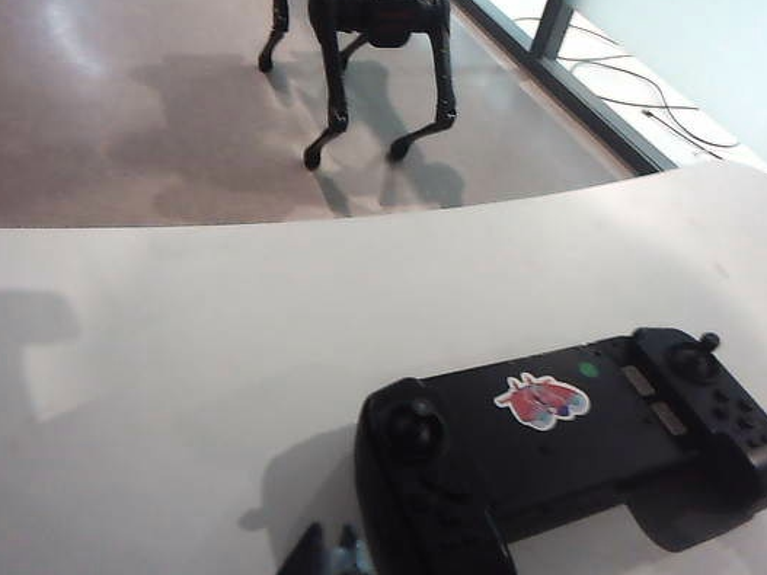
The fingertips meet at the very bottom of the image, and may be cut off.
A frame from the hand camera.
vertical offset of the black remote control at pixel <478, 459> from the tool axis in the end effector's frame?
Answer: 14.5 centimeters down
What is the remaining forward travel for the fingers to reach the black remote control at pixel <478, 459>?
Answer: 17.1 centimeters
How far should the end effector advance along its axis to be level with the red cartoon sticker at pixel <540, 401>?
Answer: 21.8 centimeters
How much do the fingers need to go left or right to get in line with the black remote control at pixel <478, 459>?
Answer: 4.9 centimeters right
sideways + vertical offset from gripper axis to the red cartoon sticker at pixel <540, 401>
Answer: 8.7 centimeters right, 14.8 centimeters down
